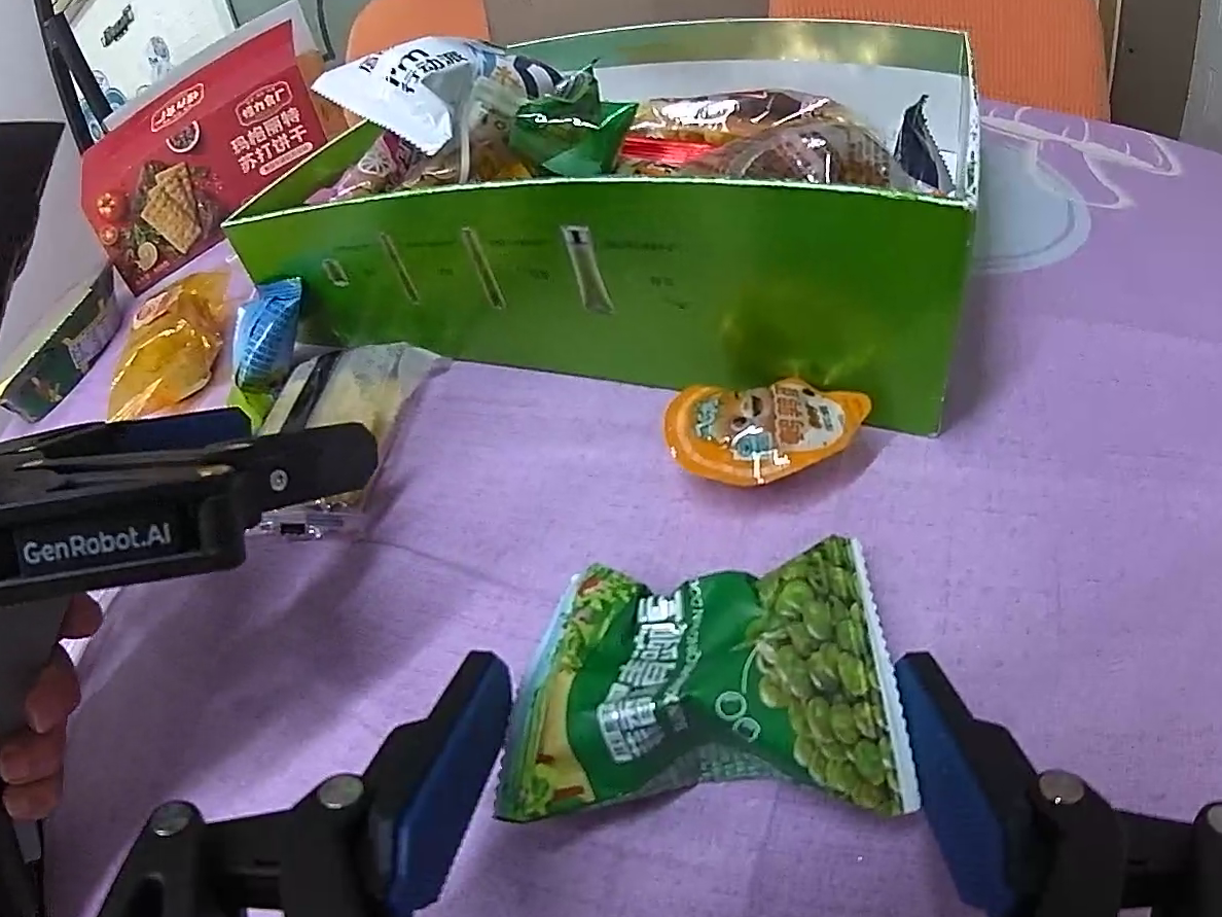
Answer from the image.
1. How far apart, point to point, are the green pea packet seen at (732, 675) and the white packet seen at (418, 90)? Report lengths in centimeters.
Roughly 21.9 cm.
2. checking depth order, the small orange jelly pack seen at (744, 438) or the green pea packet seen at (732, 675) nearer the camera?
The green pea packet.
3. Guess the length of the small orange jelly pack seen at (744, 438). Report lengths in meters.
Roughly 0.046 m.
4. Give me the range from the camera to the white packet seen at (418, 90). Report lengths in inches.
Roughly 7.0 in.
